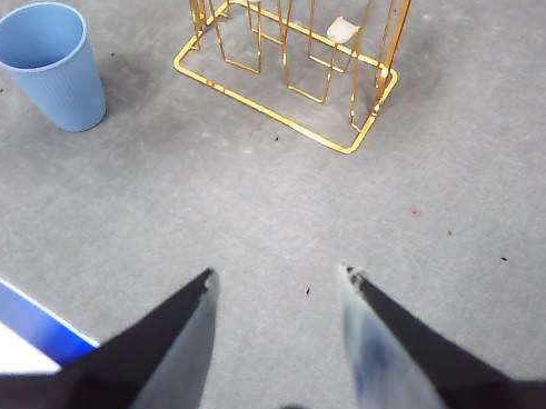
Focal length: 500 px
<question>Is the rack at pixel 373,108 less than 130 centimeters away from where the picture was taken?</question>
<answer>Yes</answer>
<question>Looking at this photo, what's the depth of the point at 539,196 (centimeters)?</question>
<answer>That's 48.5 centimeters.</answer>
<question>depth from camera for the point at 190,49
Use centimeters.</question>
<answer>56.3 centimeters from the camera.</answer>
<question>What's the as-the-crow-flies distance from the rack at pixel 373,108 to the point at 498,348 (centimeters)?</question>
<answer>26.0 centimeters or so.</answer>
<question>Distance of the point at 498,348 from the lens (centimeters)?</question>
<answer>I'd estimate 42.4 centimeters.</answer>
